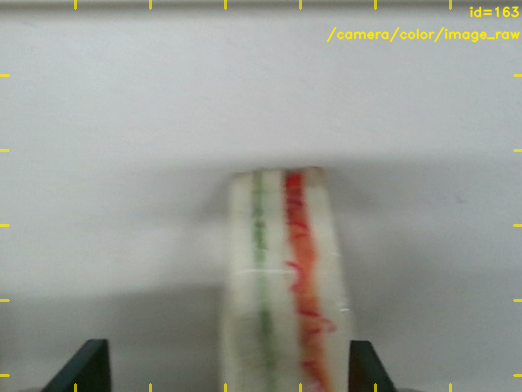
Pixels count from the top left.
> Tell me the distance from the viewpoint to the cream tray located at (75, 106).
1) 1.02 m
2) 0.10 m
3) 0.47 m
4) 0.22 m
4) 0.22 m
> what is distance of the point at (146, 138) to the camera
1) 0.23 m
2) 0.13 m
1) 0.23 m
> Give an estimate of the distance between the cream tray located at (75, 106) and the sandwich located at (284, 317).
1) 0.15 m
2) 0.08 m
1) 0.15 m
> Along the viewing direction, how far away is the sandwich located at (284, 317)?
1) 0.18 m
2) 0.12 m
1) 0.18 m
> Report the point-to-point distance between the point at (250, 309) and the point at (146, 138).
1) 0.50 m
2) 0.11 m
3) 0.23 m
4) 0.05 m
2) 0.11 m
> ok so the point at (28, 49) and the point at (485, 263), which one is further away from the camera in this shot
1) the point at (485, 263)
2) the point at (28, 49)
1) the point at (485, 263)
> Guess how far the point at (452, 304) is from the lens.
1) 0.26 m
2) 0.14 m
1) 0.26 m
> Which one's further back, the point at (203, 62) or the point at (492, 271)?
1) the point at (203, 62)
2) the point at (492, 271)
2) the point at (492, 271)
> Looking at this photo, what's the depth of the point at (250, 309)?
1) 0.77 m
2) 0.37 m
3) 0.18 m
3) 0.18 m
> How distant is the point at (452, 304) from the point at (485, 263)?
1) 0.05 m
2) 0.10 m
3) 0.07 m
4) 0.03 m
4) 0.03 m
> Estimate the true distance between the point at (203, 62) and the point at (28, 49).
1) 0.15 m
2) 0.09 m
2) 0.09 m
